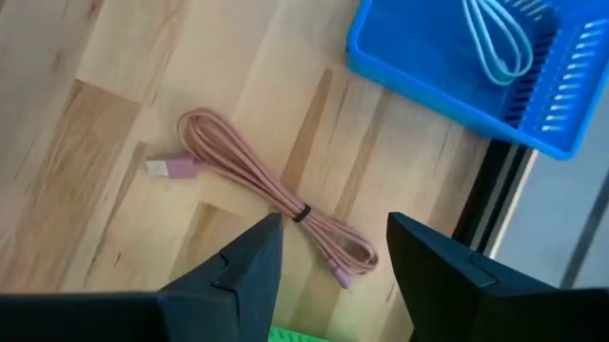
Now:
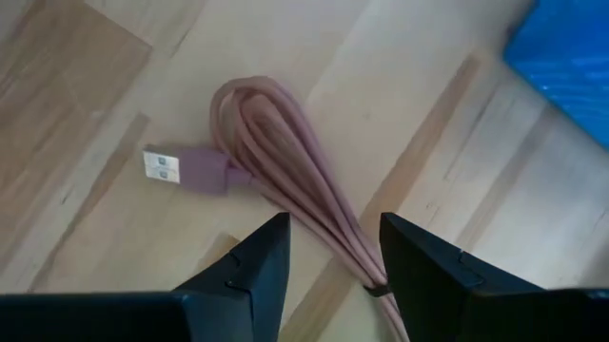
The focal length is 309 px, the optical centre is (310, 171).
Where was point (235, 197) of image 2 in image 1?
[202, 179]
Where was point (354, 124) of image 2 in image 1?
[264, 124]
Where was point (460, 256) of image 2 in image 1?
on the gripper
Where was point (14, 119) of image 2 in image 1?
[72, 157]
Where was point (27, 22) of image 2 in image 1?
[71, 105]
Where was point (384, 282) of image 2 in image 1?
[302, 214]
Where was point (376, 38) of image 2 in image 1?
[265, 72]
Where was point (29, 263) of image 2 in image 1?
[92, 237]
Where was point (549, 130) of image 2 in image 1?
[390, 104]
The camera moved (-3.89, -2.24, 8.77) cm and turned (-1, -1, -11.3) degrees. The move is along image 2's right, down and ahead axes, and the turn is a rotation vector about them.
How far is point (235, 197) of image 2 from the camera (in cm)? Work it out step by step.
Match in image 1: (202, 179)
Lens distortion: small
With the camera's turn undone = (202, 179) rotated by (1, 1, 11.3) degrees = (209, 153)
Disparity in y = 153 − 197 = -44 px
Pixels from centre = 153 − 171 = -18 px
Depth = (focal length × move down − pixels from centre × move ahead) ÷ disparity = (309 × (-2.24) − (-18) × 8.77) ÷ (-44) = (-692.16 − (-157.86)) ÷ (-44) = -534.3 ÷ (-44) = 12.1 cm
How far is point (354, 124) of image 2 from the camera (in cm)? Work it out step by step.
Match in image 1: (264, 124)
Lens distortion: small
With the camera's turn undone = (264, 124) rotated by (1, 1, 11.3) degrees = (280, 111)
Disparity in x = 280 − 354 = -74 px
Pixels from centre = 280 − 310 = -30 px
Depth = (focal length × move right − pixels from centre × move ahead) ÷ disparity = (309 × (-3.89) − (-30) × 8.77) ÷ (-74) = (-1202.01 − (-263.1)) ÷ (-74) = -938.91 ÷ (-74) = 12.7 cm
